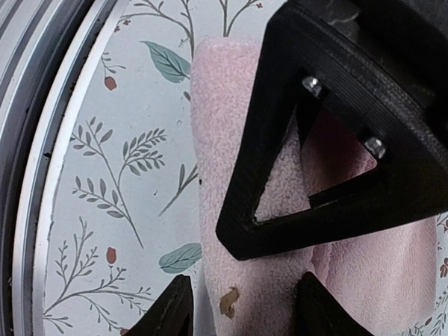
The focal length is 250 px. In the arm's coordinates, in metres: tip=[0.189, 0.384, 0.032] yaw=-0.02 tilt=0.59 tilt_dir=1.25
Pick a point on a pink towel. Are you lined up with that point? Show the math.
Pink towel: pixel (378, 274)
Going straight down, the gripper lands at: (243, 285)
Gap right in the picture ≈ 0.078 m
Gap up in the picture ≈ -0.013 m, after correcting for the viewing angle (in raw pixels, the point is above the landing spot)
Picture right, in the arm's axes = (cos(yaw), sin(yaw)) = (cos(-0.02), sin(-0.02)) = (1.000, -0.020)
Picture up, in the arm's axes = (-sin(yaw), cos(yaw)) = (0.020, 1.000)
Move = gap right × picture right + gap up × picture up = 0.078 × (1.000, -0.020) + (-0.013) × (0.020, 1.000) = (0.078, -0.015) m
Target = tip + move = (0.189, 0.384) + (0.078, -0.015) = (0.267, 0.369) m
Distance to move = √(0.078² + (-0.015)²) = 0.079 m
Lined up (within 0.02 m)? 0.079 ≥ 0.02, so no
